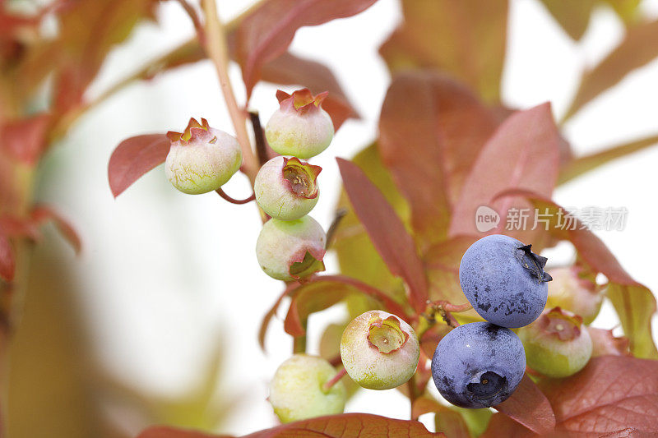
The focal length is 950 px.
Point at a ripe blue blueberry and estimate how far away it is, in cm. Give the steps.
Pixel: (478, 365)
Edge pixels: (434, 380), (522, 348)
Size in the image = sqrt((522 - 434)^2 + (380 - 348)^2) = 94 px
True size ≈ 1.4 cm
Depth = focal length * true size / size in the image = 950 * 1.4 / 94 = 14.1 cm
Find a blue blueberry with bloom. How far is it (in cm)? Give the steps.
Pixel: (504, 280)
Edge pixels: (473, 243), (535, 319)
Size in the image = sqrt((535 - 473)^2 + (319 - 243)^2) = 98 px
True size ≈ 1.5 cm
Depth = focal length * true size / size in the image = 950 * 1.5 / 98 = 14.5 cm
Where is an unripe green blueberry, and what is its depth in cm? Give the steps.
Pixel: (379, 350)
Edge pixels: (349, 324), (410, 377)
Size in the image = sqrt((410 - 349)^2 + (377 - 324)^2) = 81 px
True size ≈ 1.3 cm
Depth = focal length * true size / size in the image = 950 * 1.3 / 81 = 15.2 cm
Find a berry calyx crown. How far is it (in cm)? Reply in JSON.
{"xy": [300, 100], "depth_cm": 15.3}
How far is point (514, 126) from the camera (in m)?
0.192
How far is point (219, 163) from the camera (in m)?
0.149
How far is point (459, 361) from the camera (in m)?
0.141
